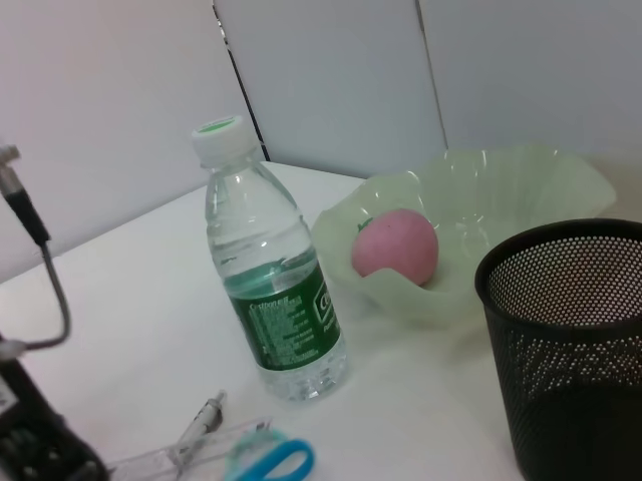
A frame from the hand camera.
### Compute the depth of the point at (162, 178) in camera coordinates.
Roughly 83.5 cm.

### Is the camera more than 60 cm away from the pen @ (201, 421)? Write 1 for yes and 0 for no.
0

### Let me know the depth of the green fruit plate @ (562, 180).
Looks like 45.1 cm.

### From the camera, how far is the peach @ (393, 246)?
Maybe 43.2 cm.

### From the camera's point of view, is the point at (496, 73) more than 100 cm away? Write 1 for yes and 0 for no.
0

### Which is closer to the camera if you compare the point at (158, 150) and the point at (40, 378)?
The point at (40, 378), by the look of it.

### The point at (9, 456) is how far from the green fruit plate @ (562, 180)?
~38.8 cm

